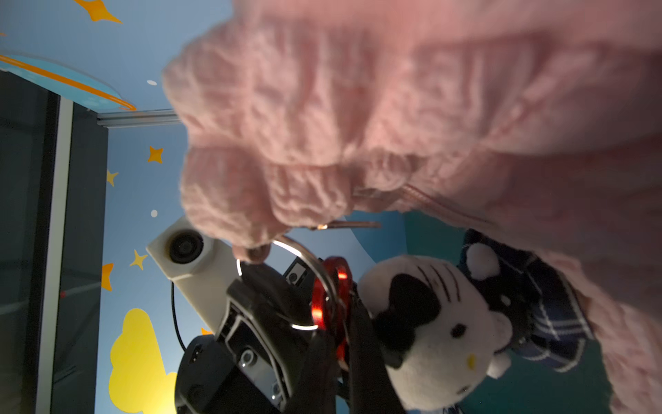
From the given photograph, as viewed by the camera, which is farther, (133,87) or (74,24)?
(133,87)

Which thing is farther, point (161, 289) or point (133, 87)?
point (161, 289)

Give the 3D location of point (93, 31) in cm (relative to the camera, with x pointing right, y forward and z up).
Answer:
(-50.4, 48.9, 31.9)

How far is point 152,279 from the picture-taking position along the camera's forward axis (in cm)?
73.1

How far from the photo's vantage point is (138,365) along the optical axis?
702 mm

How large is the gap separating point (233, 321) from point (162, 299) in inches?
32.12

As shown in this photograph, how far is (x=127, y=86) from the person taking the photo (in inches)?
26.26

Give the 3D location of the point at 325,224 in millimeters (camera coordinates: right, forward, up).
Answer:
(-2, 77, -9)

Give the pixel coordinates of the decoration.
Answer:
(440, 329)

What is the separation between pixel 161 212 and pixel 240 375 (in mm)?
815

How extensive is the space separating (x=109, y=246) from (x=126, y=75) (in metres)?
0.492

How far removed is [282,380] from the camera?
104mm

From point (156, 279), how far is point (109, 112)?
1.815 ft

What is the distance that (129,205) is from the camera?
0.752 meters

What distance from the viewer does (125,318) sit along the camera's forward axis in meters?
0.715

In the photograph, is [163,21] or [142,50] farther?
[142,50]

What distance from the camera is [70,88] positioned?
26.72 inches

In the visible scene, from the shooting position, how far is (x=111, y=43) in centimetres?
52.2
